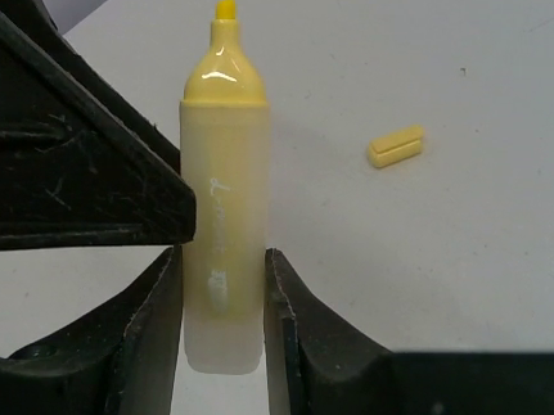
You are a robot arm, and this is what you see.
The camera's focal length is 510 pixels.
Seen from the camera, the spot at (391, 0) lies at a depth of 21.3 inches.
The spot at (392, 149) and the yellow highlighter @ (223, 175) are 11.7 inches apart.
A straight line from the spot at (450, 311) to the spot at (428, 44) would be 10.7 inches long.
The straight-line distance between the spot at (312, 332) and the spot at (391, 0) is 20.8 inches.
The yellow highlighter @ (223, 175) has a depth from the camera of 5.2 inches.
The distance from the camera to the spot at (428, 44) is 19.2 inches.
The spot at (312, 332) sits 3.4 inches from the camera.
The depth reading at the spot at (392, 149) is 16.0 inches.
